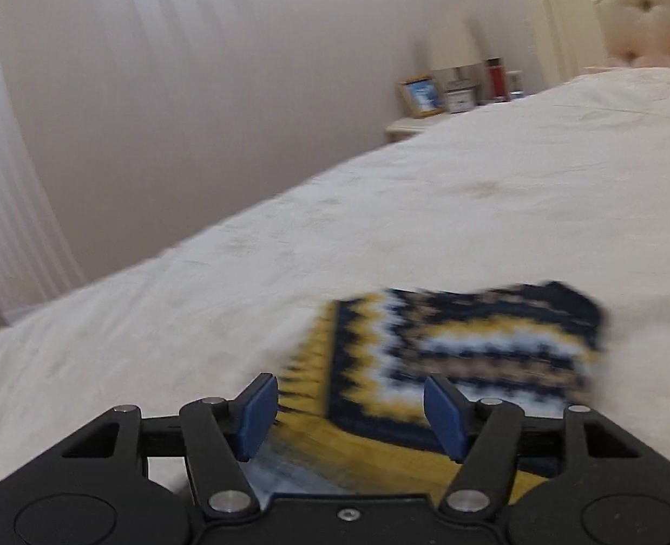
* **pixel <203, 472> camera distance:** 6.2 cm.
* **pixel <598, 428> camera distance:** 7.0 cm.
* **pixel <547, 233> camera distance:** 37.6 cm.
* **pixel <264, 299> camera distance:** 43.0 cm.
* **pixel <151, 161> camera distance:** 116.5 cm.
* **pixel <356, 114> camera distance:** 140.6 cm.
